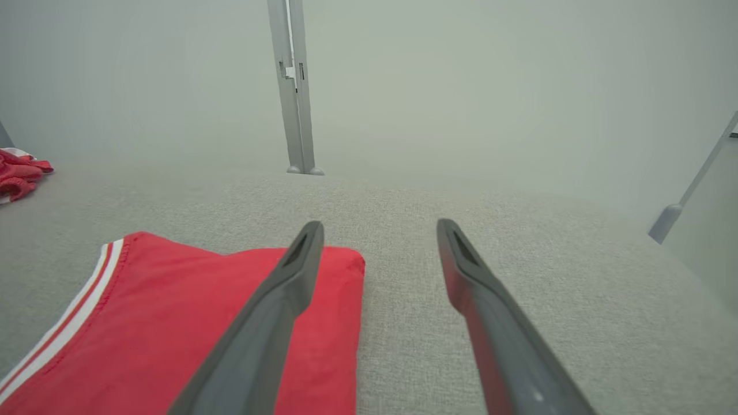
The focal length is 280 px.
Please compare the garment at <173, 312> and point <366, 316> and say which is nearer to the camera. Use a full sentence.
The garment at <173, 312> and point <366, 316> differ in depth, and the closer of them is the garment at <173, 312>.

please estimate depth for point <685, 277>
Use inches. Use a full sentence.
From where the picture was taken, point <685, 277> is about 11.7 in away.

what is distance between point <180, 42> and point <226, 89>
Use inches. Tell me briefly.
Straight-line distance, point <180, 42> to point <226, 89>: 5.7 in.

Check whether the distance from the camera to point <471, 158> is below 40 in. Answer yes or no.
Yes

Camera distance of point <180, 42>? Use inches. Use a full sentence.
In this image, the depth of point <180, 42> is roughly 26.1 in.

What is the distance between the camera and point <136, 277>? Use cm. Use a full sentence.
Measured from the camera, point <136, 277> is 22.1 cm away.

